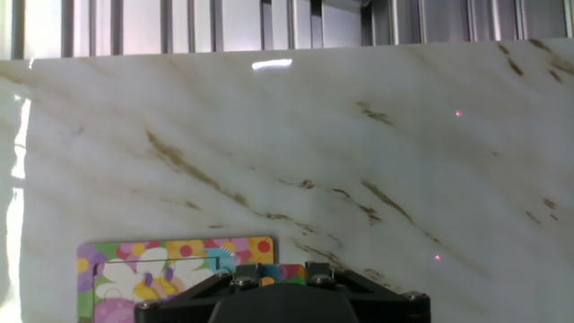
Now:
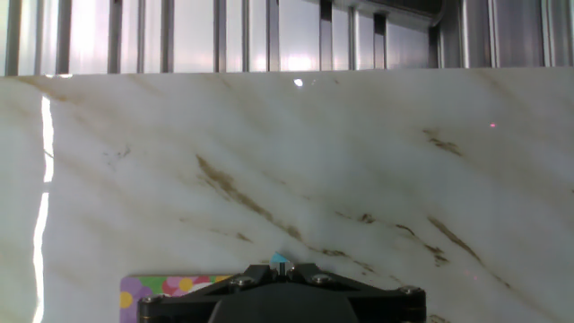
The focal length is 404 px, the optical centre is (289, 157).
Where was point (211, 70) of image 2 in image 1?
[159, 51]
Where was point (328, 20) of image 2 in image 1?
[269, 3]
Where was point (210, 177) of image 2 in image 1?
[160, 151]
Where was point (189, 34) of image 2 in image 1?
[138, 19]
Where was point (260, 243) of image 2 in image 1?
[208, 211]
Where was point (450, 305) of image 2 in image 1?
[384, 261]
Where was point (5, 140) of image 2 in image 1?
out of view
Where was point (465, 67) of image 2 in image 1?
[395, 44]
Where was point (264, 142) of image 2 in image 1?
[210, 117]
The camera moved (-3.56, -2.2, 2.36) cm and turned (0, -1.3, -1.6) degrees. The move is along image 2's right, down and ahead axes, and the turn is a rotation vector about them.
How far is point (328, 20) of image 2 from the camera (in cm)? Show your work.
In image 1: (269, 3)
Lens distortion: small
Without the rotation = (269, 3) rotated by (0, 1.3, 1.6) degrees = (282, 3)
Parallax in x = 282 - 328 = -46 px
Pixels from centre = 282 - 289 = -7 px
Depth = (focal length * move right - pixels from centre * move ahead) / parallax = (404 * (-3.56) - (-7) * 2.36) / (-46) = (-1438.24 - (-16.52)) / (-46) = -1421.72 / (-46) = 30.9 cm
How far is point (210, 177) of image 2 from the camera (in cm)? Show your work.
In image 1: (160, 151)
Lens distortion: small
Without the rotation = (160, 151) rotated by (0, 1.3, 1.6) degrees = (170, 148)
Parallax in x = 170 - 210 = -40 px
Pixels from centre = 170 - 289 = -119 px
Depth = (focal length * move right - pixels from centre * move ahead) / parallax = (404 * (-3.56) - (-119) * 2.36) / (-40) = (-1438.24 - (-280.84)) / (-40) = -1157.4 / (-40) = 28.9 cm
